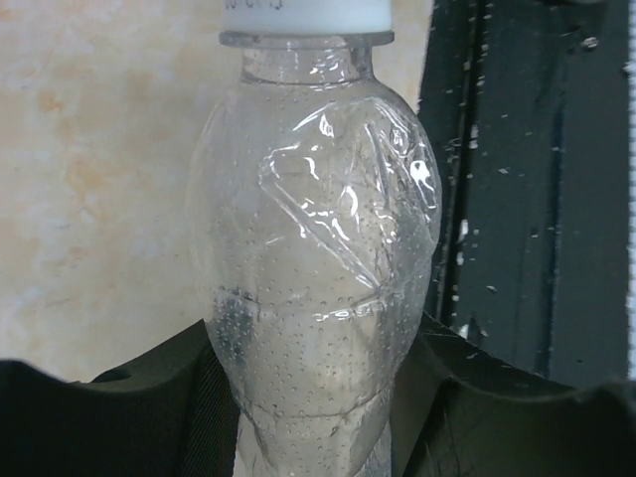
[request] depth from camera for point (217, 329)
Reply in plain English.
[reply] 8.6 centimetres or so.
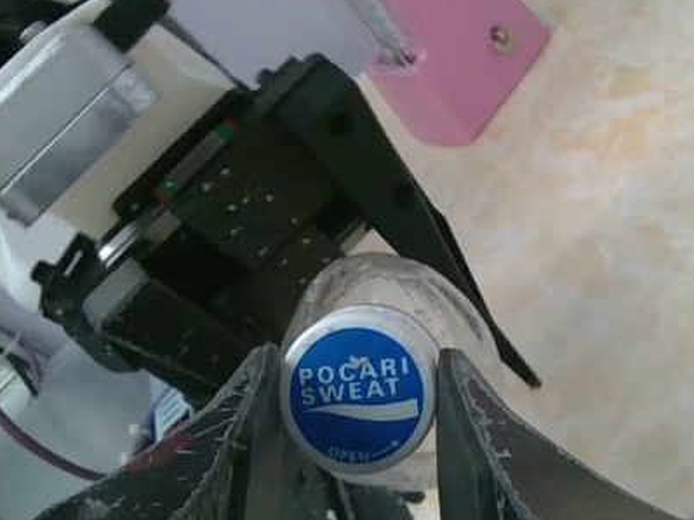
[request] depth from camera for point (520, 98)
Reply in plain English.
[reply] 51.1 centimetres or so.
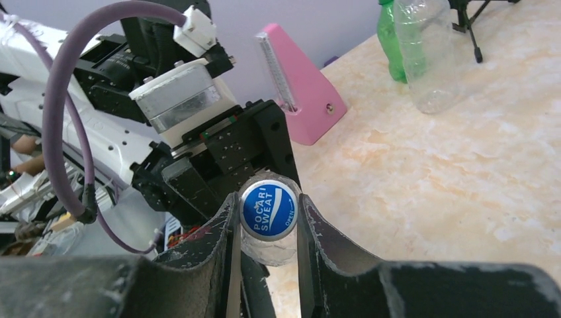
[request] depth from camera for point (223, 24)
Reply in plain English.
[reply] 65.9 centimetres or so.
